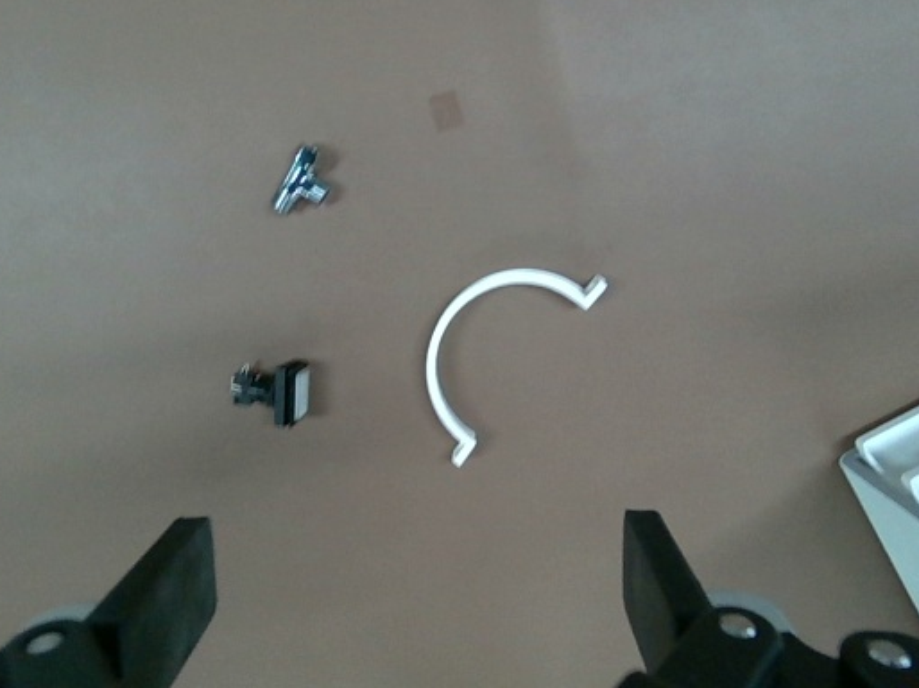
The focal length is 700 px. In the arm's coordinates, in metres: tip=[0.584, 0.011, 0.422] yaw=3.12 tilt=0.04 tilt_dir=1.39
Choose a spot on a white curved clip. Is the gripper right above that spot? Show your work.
White curved clip: pixel (558, 283)
Spot straight below the gripper: (457, 275)
Error right in the picture ~ 0.083 m
Error up in the picture ~ -0.007 m
Picture right, in the arm's axes = (cos(yaw), sin(yaw)) = (cos(3.12), sin(3.12)) = (-1.000, 0.022)
Picture up, in the arm's axes = (-sin(yaw), cos(yaw)) = (-0.022, -1.000)
Move = error right * picture right + error up * picture up = 0.083 * (-1.000, 0.022) + (-0.007) * (-0.022, -1.000) = (-0.083, 0.009) m
Goal = tip + move = (0.584, 0.011) + (-0.083, 0.009) = (0.501, 0.020) m
Distance to move = sqrt((-0.083)**2 + 0.009**2) = 0.083 m
Lined up (within 0.02 m)? 0.083 >= 0.02, so no
